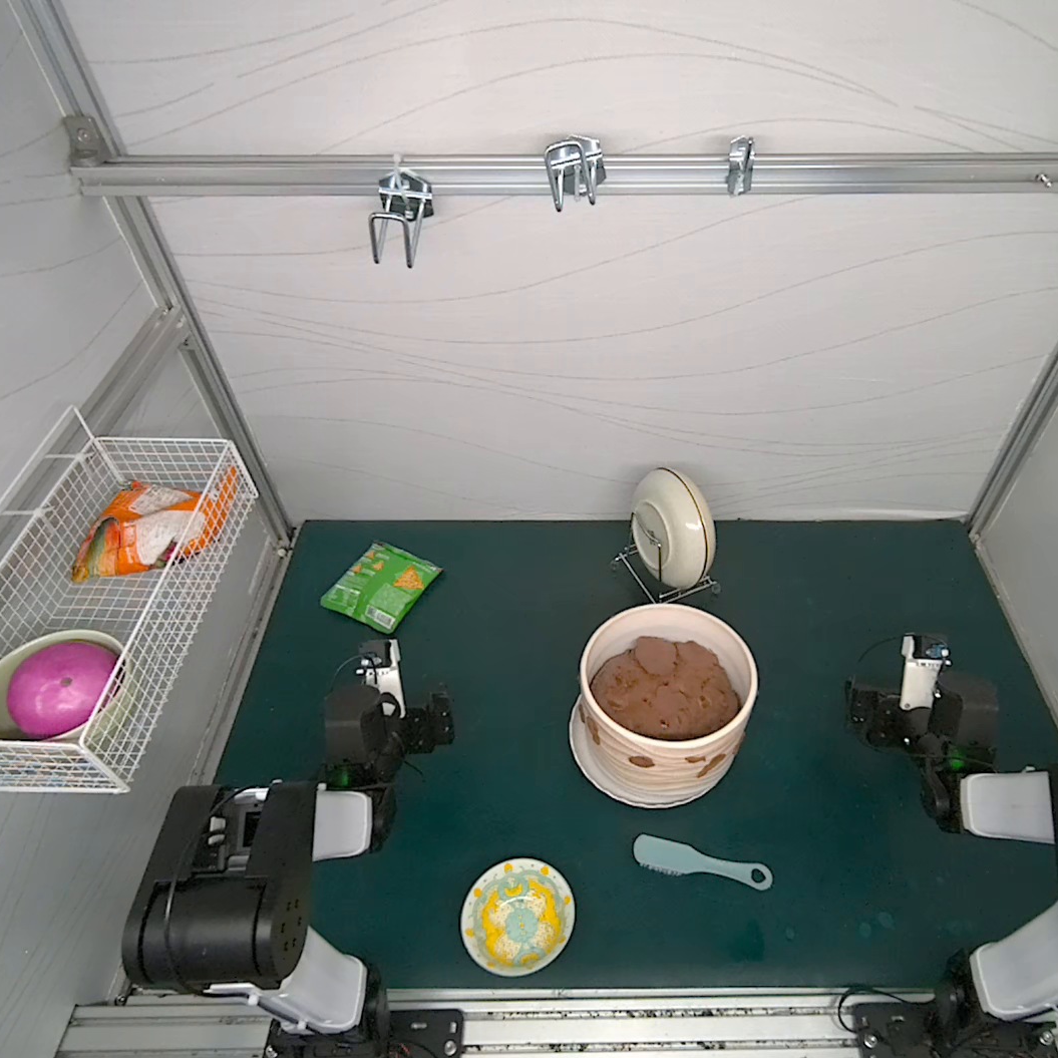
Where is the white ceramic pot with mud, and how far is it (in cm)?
(665, 705), 89.0 cm
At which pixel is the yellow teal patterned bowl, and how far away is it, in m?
(516, 912), 0.831 m
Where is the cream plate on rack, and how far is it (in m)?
(673, 534), 1.012 m
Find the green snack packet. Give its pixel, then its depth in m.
(382, 587), 1.115 m
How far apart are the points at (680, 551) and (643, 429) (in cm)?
25.0
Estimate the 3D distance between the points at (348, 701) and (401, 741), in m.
0.107
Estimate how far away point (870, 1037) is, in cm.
75.0
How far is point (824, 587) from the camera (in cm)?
116.3
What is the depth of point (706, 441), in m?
1.192
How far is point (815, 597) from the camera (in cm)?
114.4
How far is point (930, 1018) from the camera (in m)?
0.757
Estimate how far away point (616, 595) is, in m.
1.167
